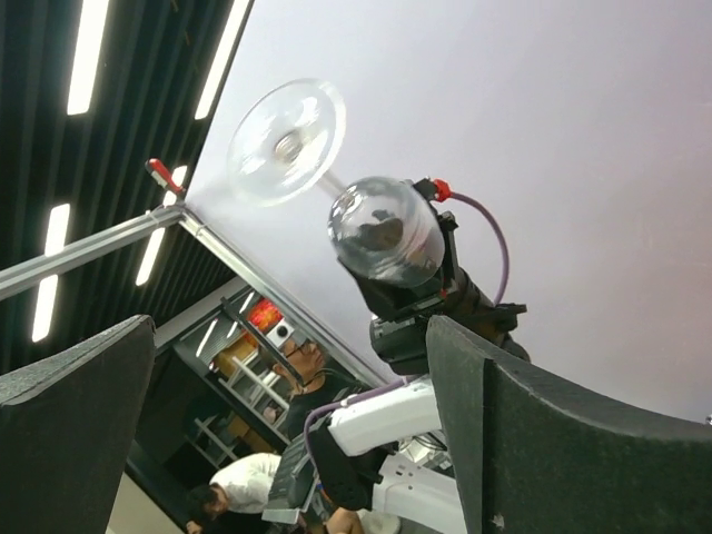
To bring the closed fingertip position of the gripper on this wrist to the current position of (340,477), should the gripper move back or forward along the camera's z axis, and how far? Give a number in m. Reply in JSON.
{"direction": "forward", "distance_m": 0.436}

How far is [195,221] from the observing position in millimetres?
1001

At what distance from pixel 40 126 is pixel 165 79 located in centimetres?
68.1

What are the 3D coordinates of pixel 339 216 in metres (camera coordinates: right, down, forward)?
(-0.012, -0.034, 0.318)

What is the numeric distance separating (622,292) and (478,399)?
0.707 m

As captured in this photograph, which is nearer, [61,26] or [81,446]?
[81,446]

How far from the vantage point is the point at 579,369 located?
0.796 m

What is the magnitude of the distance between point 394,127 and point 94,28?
1693 mm

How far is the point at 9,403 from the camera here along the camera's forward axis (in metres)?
0.075

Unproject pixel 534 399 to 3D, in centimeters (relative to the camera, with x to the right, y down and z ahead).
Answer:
(3.1, 2.3, 8.6)

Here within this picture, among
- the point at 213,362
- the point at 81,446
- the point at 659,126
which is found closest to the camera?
the point at 81,446

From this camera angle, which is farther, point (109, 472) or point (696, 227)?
point (696, 227)

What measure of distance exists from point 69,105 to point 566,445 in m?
2.364

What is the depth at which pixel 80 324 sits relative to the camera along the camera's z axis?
3361 mm

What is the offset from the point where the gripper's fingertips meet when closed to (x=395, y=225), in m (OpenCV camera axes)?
(0.045, -0.045, 0.158)

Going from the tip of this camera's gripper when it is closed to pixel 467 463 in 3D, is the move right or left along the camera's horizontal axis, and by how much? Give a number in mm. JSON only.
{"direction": "right", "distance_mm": 47}

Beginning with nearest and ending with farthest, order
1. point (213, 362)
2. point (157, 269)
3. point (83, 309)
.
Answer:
1. point (83, 309)
2. point (157, 269)
3. point (213, 362)

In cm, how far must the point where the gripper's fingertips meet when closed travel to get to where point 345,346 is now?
83.9

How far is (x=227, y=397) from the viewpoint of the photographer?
427.5 cm

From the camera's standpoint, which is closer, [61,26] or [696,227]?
[696,227]

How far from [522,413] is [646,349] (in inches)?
30.22

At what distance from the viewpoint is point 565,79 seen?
25.40 inches

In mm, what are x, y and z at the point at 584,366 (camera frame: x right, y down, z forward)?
(357, 157, 791)

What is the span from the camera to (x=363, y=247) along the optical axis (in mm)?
319

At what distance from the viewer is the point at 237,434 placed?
434.2 centimetres

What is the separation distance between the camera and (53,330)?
311.2cm

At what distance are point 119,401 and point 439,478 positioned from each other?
54.6 centimetres
